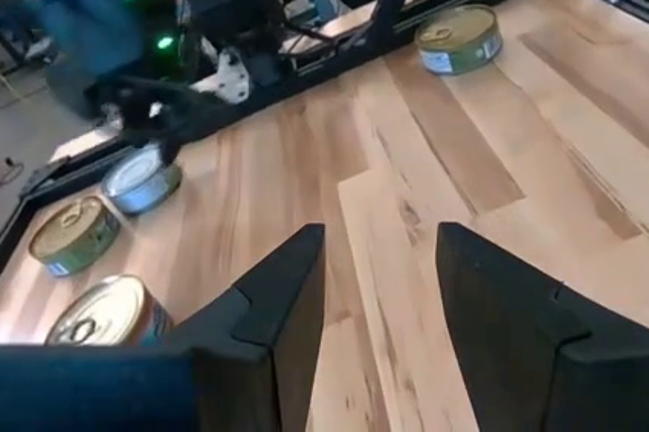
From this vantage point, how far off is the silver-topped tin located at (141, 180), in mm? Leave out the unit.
530

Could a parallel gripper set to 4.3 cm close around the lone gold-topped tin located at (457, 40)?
No.

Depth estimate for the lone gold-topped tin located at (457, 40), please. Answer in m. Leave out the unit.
0.496

